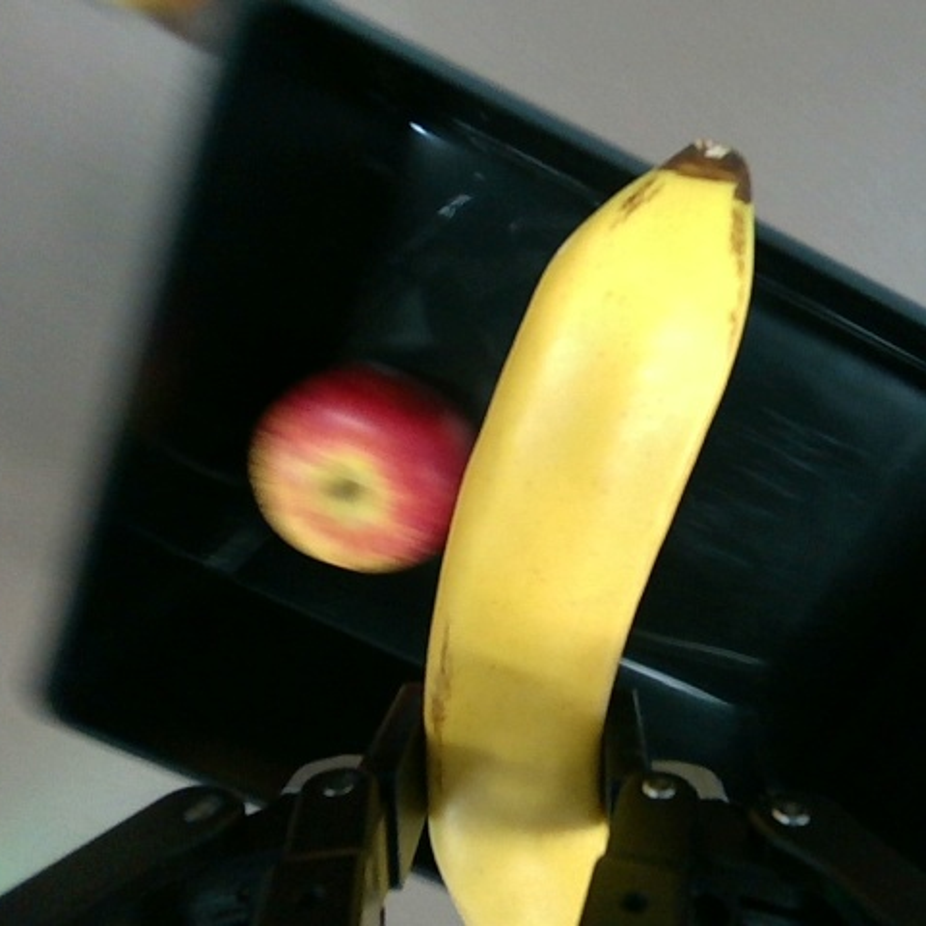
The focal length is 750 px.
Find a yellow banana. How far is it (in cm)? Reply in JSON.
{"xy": [577, 485], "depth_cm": 12.1}
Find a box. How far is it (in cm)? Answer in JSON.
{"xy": [903, 502], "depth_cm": 30.8}
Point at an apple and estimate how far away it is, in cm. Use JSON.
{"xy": [355, 496], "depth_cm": 25.6}
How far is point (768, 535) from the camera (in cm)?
31.6
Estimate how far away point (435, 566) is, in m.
0.336
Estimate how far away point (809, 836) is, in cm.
10.3
